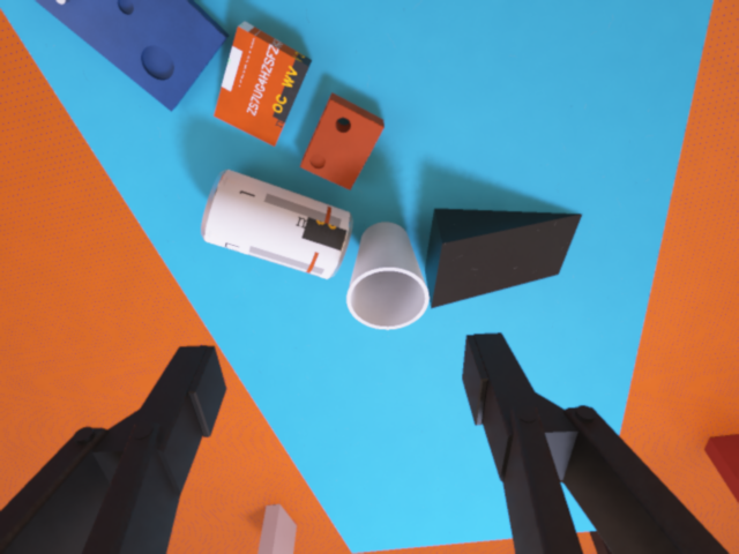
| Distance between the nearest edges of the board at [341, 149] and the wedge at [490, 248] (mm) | 84 mm |
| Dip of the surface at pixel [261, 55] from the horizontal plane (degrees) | 15 degrees |
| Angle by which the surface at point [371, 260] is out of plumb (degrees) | 7 degrees |
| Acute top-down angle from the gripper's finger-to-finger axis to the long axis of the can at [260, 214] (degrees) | 24 degrees |
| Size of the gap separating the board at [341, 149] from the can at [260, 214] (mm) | 20 mm |
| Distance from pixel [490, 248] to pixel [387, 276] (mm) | 105 mm |
